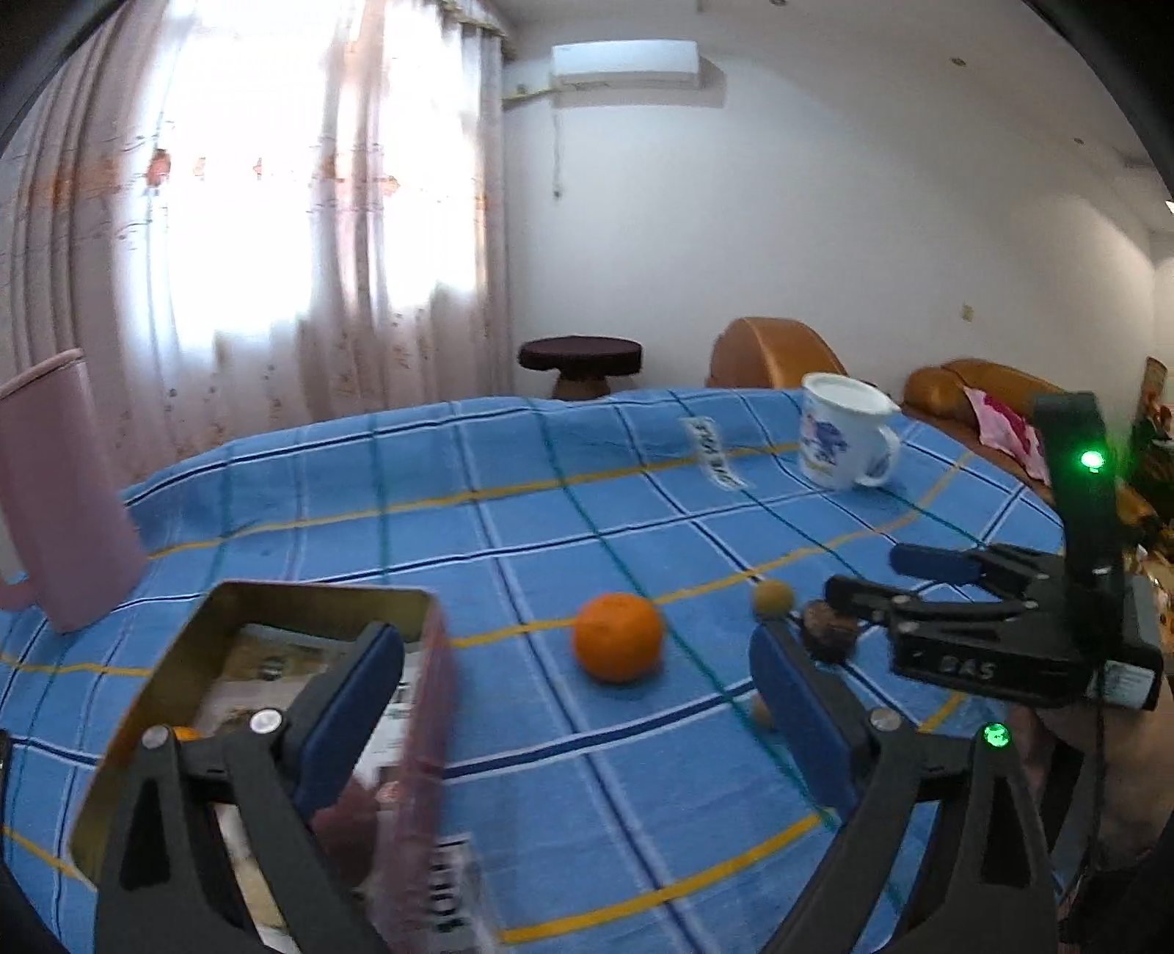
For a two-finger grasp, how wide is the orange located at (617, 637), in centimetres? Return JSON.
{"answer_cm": 4.4}

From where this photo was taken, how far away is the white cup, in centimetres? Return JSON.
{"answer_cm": 36.7}

